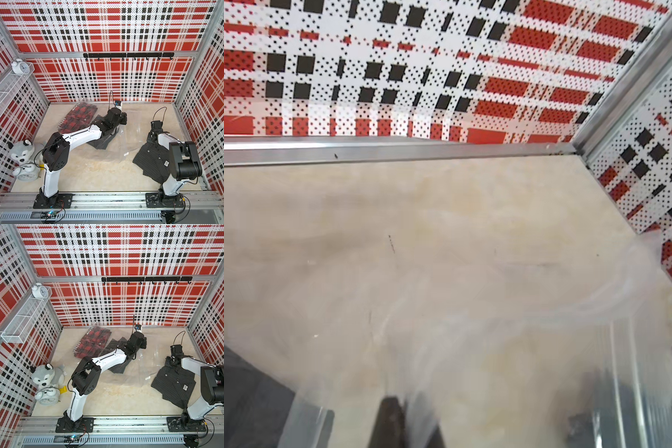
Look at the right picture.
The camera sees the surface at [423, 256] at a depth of 15.3 in.
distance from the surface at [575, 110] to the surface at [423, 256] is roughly 15.0 in
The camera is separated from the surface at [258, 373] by 10.4 in.
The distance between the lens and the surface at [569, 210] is 20.7 in.
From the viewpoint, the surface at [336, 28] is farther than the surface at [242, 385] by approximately 4.4 in.
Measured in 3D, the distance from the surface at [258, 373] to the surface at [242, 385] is 0.5 in.
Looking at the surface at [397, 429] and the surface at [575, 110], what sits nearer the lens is the surface at [397, 429].
